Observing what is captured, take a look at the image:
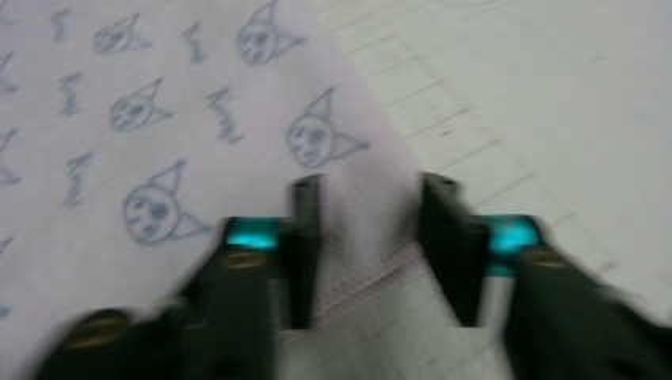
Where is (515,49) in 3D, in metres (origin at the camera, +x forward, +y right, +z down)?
(0.165, 0.087, -0.067)

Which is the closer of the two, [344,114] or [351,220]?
[351,220]

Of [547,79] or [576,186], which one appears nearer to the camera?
[576,186]

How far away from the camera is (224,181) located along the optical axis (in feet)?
0.38

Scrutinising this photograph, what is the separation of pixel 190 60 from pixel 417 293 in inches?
5.25

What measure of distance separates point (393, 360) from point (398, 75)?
0.12 metres

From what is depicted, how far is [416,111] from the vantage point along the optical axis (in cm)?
14.9

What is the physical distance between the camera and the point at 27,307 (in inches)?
3.70

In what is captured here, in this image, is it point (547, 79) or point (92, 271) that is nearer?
point (92, 271)

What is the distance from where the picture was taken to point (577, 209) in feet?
0.41

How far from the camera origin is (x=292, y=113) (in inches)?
5.15

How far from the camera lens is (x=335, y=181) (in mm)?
111

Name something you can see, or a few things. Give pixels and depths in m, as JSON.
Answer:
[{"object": "cloth", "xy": [159, 119], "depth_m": 0.132}]

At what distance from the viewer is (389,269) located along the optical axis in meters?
0.10

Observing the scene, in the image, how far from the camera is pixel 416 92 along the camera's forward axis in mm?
154

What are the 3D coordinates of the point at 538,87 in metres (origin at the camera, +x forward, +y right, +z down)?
(0.153, 0.090, -0.045)

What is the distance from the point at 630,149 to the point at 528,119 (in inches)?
1.53

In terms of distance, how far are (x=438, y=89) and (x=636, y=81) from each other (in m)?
0.09
